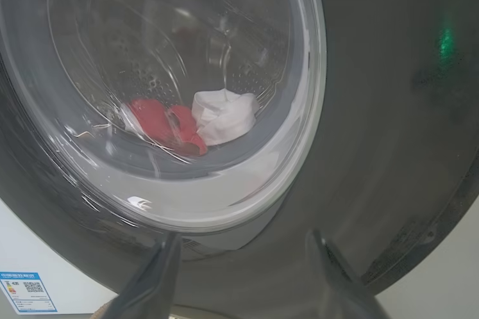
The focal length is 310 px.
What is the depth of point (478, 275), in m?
0.70
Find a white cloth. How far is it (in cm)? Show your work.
Location: (224, 110)
Edge pixels: (195, 119), (254, 113)
Span in the image = √((254 - 195)² + (119 - 113)²) = 59 px
Real span ≈ 8.4 cm
Distance from the camera = focal length × real span / span in the image = 310 × 8.4 / 59 = 44.1 cm
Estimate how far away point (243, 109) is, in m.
0.42
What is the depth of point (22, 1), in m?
0.29
